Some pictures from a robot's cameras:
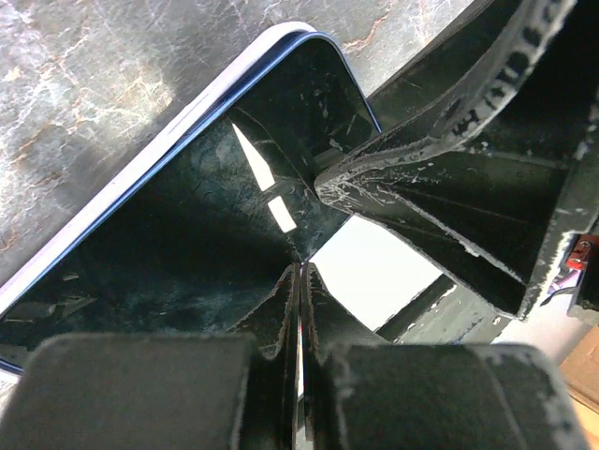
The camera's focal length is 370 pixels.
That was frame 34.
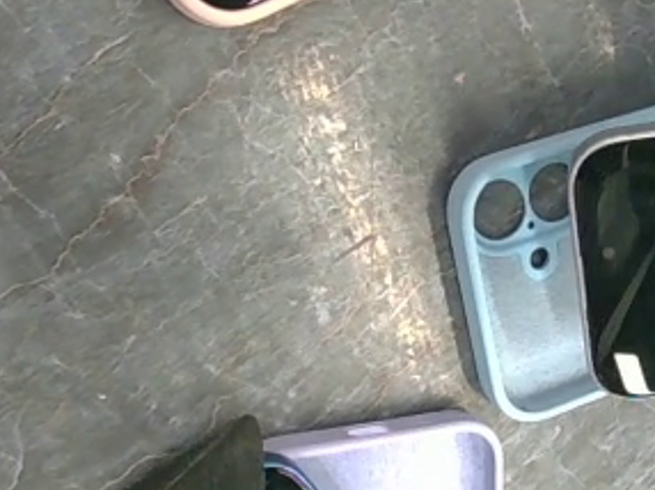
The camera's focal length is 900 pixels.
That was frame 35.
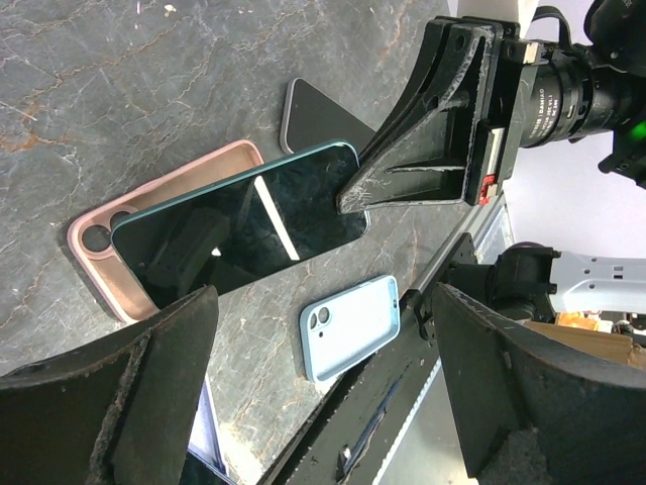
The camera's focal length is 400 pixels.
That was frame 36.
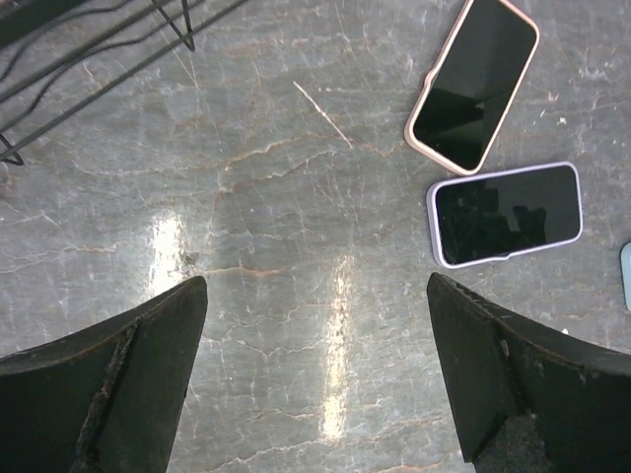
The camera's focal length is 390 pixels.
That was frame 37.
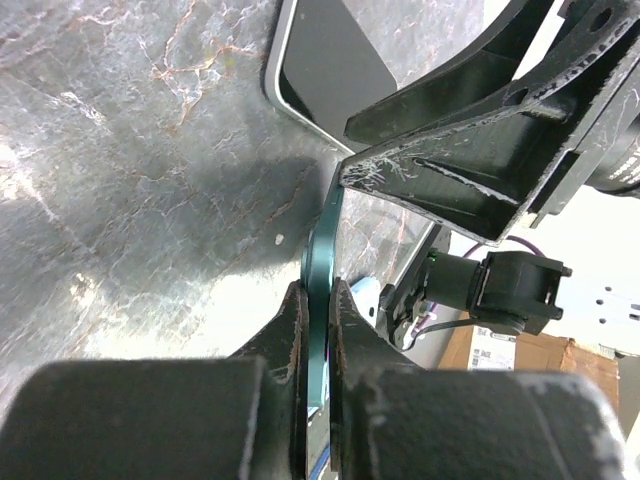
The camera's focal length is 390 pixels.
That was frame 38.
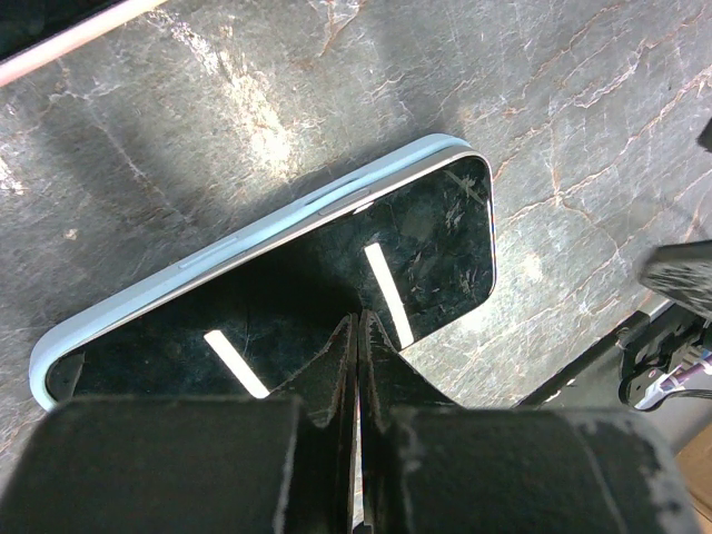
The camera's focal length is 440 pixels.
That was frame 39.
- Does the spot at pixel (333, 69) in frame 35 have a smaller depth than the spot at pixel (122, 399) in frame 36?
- No
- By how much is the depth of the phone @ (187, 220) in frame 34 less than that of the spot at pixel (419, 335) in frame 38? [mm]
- 392 mm
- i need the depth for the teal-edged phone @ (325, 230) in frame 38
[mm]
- Approximately 137 mm
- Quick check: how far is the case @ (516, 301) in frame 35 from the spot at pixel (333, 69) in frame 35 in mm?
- Approximately 81 mm
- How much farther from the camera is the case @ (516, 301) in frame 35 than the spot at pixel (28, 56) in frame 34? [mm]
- 151 mm
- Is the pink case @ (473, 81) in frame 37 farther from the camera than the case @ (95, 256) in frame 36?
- Yes
